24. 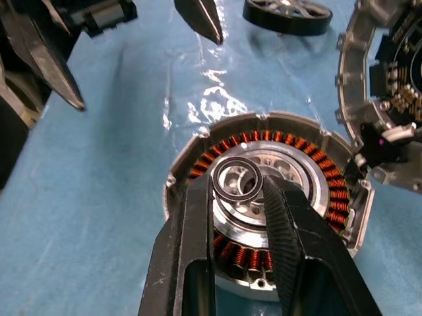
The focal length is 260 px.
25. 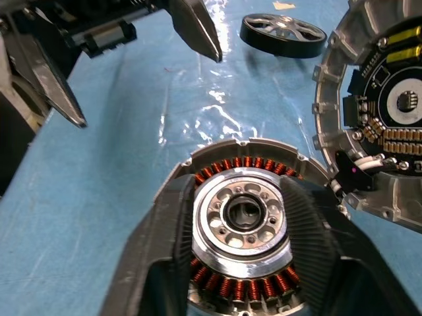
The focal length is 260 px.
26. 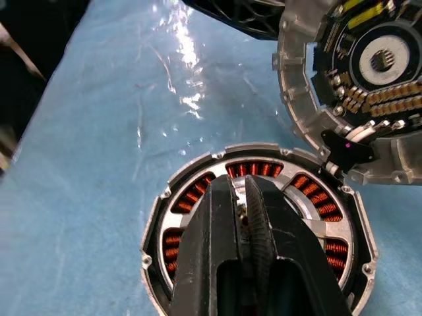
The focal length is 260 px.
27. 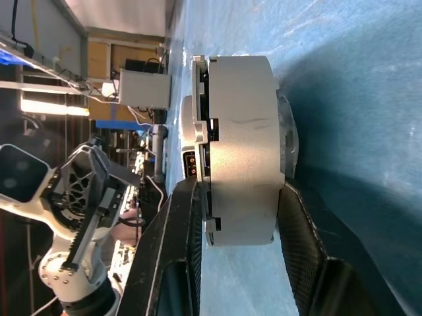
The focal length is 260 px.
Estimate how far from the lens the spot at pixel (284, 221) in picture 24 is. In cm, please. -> 7.3 centimeters
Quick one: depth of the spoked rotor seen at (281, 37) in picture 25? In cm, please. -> 24.0 centimeters
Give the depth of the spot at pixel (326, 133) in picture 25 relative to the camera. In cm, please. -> 12.4 centimeters
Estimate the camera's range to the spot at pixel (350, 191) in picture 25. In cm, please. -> 11.3 centimeters
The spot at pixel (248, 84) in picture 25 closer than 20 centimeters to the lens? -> nope
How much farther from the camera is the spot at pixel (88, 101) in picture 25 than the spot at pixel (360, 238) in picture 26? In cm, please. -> 17.7 centimeters
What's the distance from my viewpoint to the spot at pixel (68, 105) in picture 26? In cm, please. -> 29.9 centimeters
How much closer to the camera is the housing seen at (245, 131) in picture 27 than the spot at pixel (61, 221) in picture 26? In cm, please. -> 9.2 centimeters
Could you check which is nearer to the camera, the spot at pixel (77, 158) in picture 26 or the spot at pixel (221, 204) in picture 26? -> the spot at pixel (221, 204) in picture 26
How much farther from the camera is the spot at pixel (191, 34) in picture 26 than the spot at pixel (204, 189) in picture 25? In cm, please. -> 21.8 centimeters
